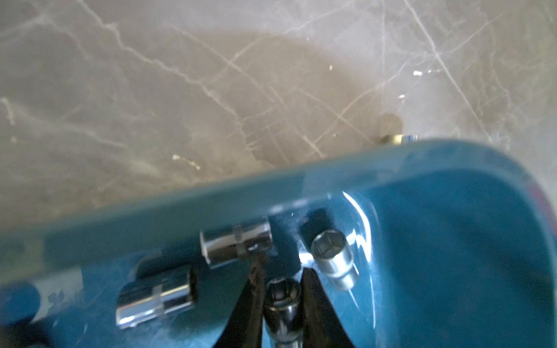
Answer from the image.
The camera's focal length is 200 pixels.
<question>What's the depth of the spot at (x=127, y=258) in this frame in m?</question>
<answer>Roughly 0.080 m.</answer>
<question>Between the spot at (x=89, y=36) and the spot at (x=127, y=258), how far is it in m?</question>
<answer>Roughly 0.080 m.</answer>
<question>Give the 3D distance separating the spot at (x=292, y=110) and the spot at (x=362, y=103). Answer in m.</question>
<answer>Roughly 0.039 m.</answer>
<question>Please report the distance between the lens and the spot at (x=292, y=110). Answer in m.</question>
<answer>Roughly 0.093 m.</answer>
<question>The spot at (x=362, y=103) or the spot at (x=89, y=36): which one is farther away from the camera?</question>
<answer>The spot at (x=362, y=103).</answer>
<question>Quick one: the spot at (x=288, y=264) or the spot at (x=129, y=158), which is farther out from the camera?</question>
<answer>The spot at (x=288, y=264).</answer>
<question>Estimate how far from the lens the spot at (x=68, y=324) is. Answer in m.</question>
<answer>Roughly 0.078 m.</answer>
